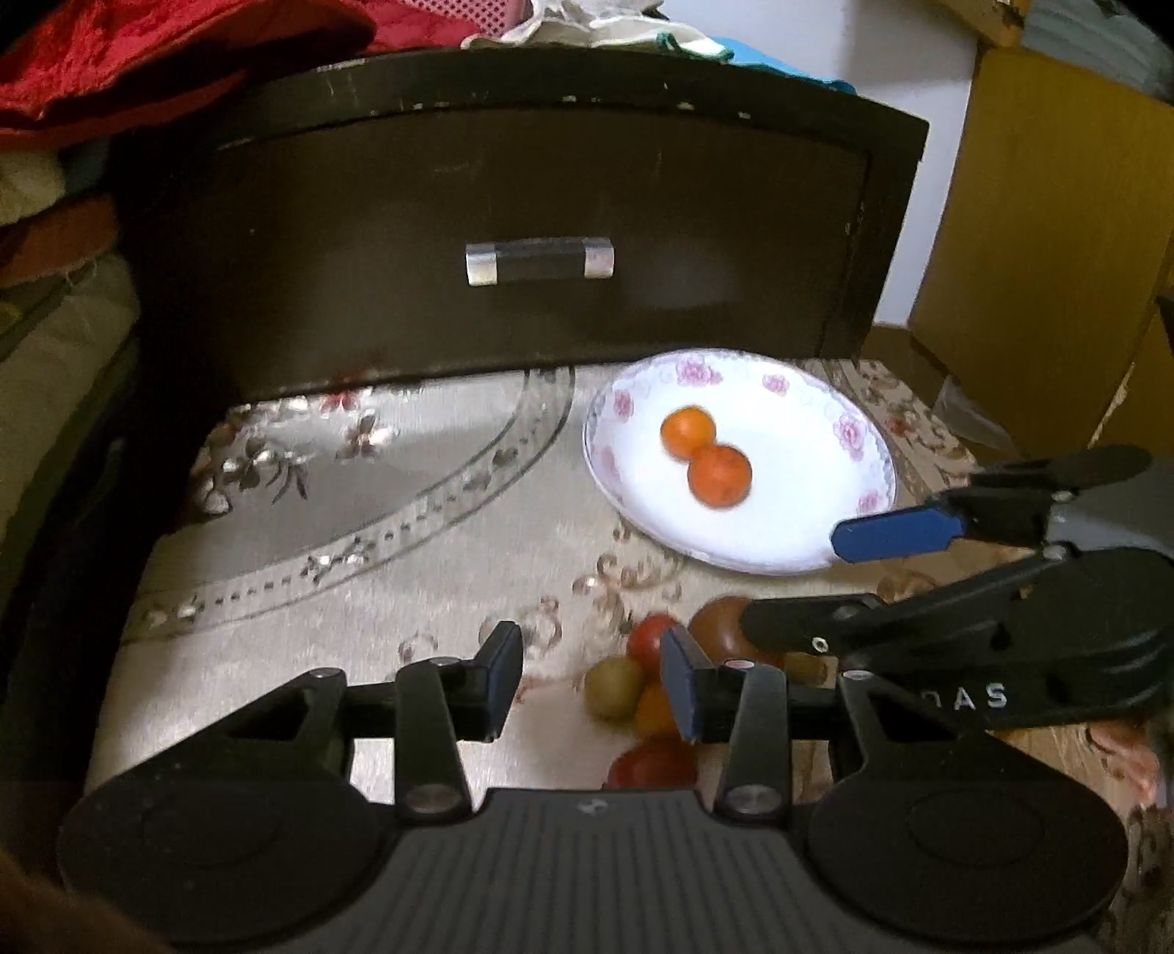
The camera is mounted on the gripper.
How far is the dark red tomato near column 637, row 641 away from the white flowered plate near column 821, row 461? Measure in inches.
6.9
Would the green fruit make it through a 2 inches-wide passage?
Yep
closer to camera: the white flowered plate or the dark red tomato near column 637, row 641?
dark red tomato
